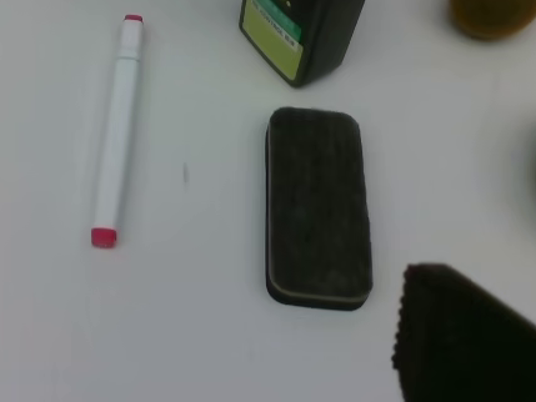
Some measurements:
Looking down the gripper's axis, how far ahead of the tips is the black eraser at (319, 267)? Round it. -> 8 in.
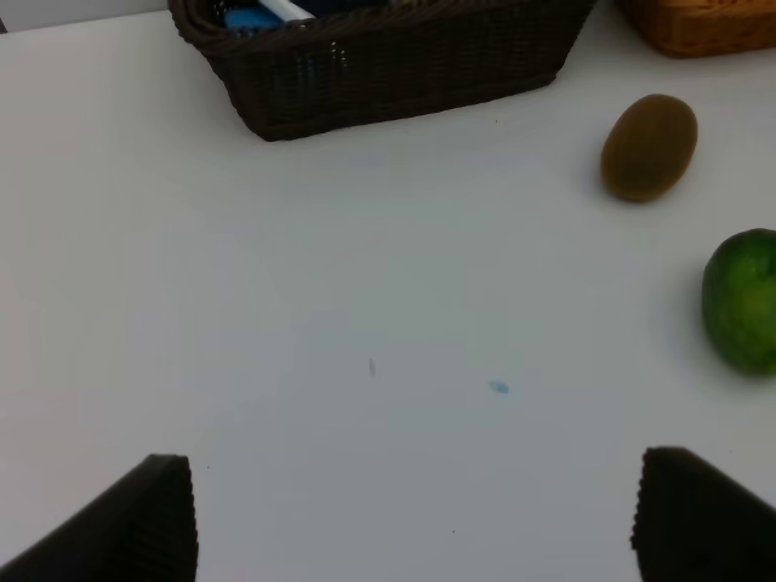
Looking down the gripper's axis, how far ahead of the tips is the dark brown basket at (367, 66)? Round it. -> 16 in.
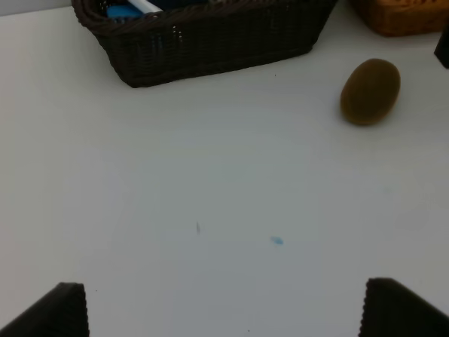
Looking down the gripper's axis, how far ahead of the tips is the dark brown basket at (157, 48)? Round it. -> 15 in.
